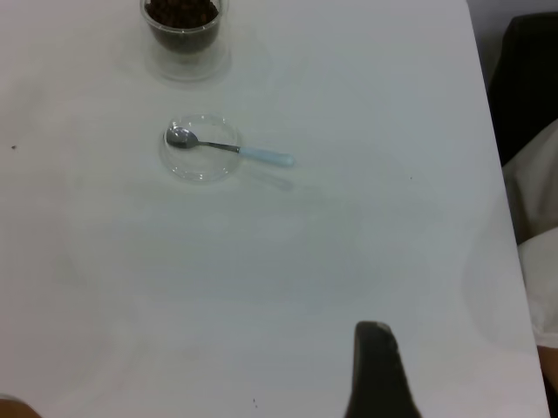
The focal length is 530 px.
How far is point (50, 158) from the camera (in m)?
0.539
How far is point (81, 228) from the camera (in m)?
0.504
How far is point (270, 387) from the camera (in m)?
0.446
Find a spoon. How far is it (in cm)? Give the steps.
Position in the image: (180, 138)
Endpoints: (166, 134), (291, 165)
Span in pixels = sqrt((291 - 166)^2 + (165 - 134)^2) = 129 px
Physical span ≈ 13.5 cm
Distance from the camera = focal length * physical span / span in pixels = 530 * 13.5 / 129 = 55.5 cm
